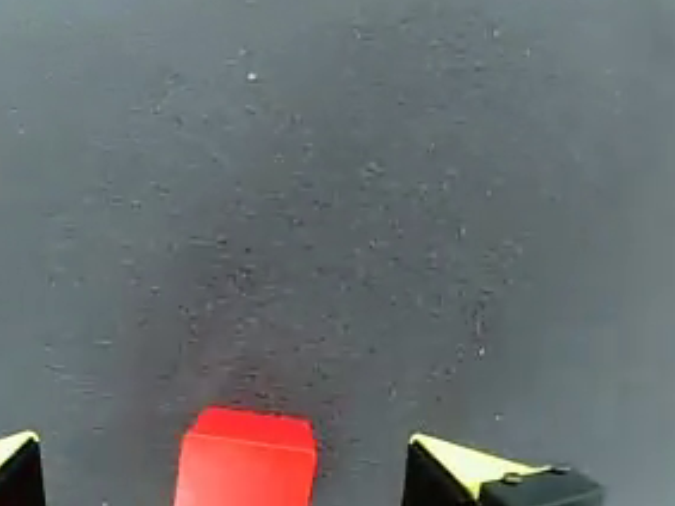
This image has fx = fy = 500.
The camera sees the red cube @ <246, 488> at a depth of 104 millimeters.
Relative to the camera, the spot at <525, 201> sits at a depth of 151 millimeters.
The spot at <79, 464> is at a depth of 127 millimeters.
